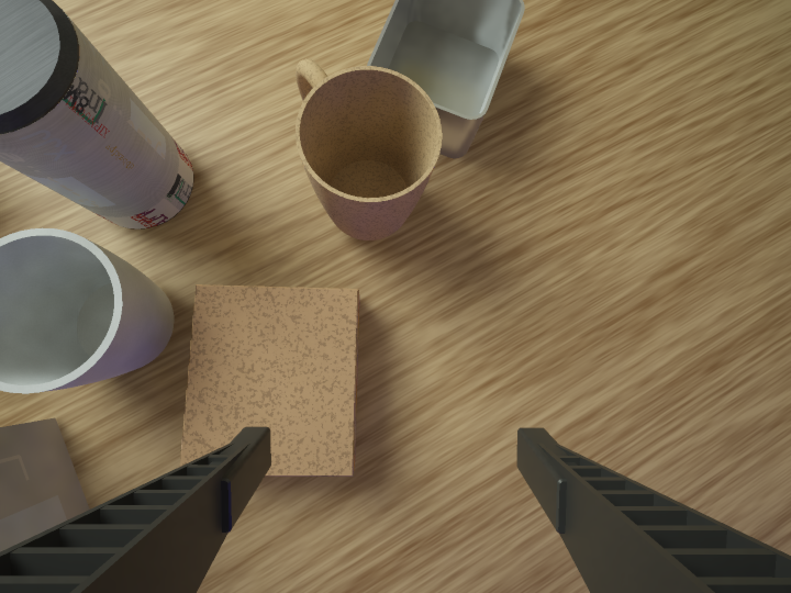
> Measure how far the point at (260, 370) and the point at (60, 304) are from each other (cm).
about 12.9 cm
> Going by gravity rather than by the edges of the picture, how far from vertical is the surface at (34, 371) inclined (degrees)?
about 5°
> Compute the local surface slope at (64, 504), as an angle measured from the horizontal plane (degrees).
about 90°
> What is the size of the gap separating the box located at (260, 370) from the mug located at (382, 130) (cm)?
about 3.5 cm
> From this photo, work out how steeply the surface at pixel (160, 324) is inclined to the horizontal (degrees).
about 82°
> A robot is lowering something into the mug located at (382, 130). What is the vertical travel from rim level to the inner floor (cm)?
about 8.2 cm
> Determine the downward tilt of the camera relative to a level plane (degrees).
about 80°
